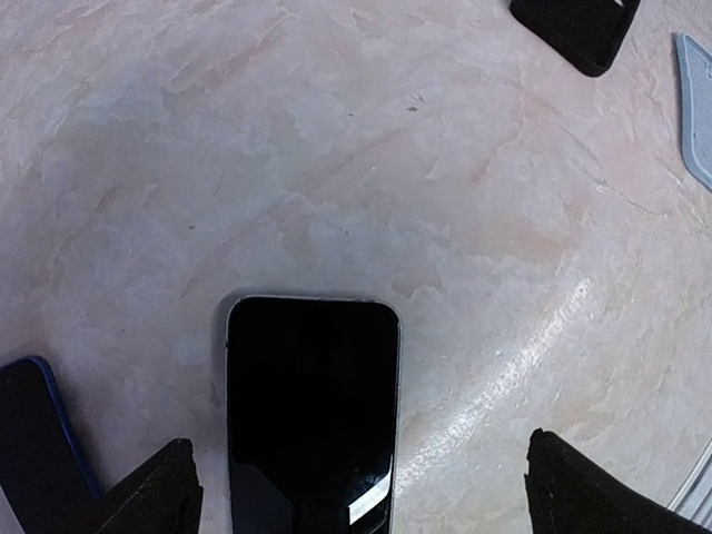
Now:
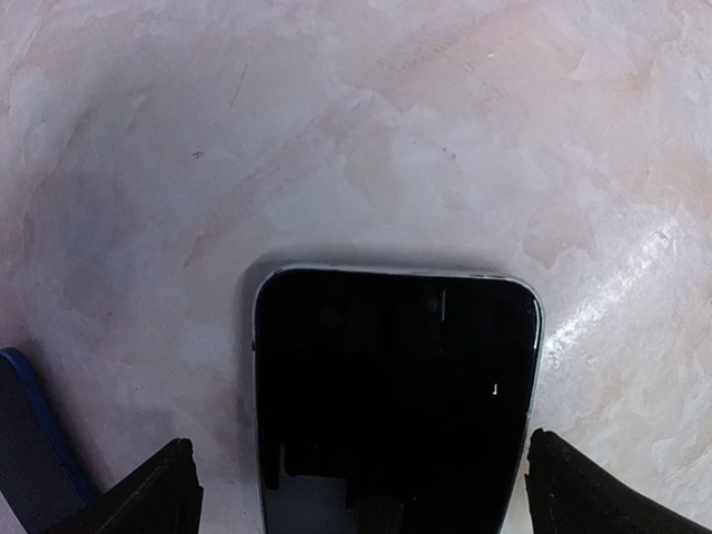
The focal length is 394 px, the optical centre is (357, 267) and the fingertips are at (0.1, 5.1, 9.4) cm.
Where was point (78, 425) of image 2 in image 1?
[88, 414]
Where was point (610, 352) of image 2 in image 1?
[459, 352]
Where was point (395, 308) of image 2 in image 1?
[311, 320]
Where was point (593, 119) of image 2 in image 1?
[440, 204]
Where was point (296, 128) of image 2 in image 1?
[253, 214]
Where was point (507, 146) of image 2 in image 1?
[381, 224]
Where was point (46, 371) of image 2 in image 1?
[64, 372]
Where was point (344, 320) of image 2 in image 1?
[282, 328]
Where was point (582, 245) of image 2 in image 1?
[431, 283]
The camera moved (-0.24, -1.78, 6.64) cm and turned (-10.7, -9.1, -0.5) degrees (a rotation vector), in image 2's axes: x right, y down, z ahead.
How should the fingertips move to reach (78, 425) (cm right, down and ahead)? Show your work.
In image 1: (88, 414)
Lens distortion: large, but it mostly cancels out here
Corrected for the turn = (88, 414) rotated by (10.7, 9.1, 0.5) degrees = (180, 324)
Shift in x = 180 - 78 = 102 px
Pixels from centre = 180 - 357 = -177 px
Depth = (focal length * move right - pixels from centre * move ahead) / shift = (394 * (-0.24) - (-177) * 6.64) / 102 = (-94.56 - (-1175.28)) / 102 = 1080.72 / 102 = 10.6 cm
Right of the camera ~ -9.8 cm
Down from the camera ~ 5.5 cm
Offset = (right, down, depth) - fingertips = (-9.8, 5.5, 10.6) - (0.1, 5.1, 9.4) = (-9.9, 0.4, 1.2) cm
Would the fingertips close on that exact spot? no
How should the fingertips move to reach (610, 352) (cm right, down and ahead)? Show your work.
In image 1: (459, 352)
Lens distortion: too large to triangulate
Depth by eye ~ 9.7 cm
Right of the camera ~ 7.4 cm
Down from the camera ~ 2.5 cm
Offset = (right, down, depth) - fingertips = (7.4, 2.5, 9.7) - (0.1, 5.1, 9.4) = (7.3, -2.6, 0.3) cm
Would the fingertips close on that exact spot? no
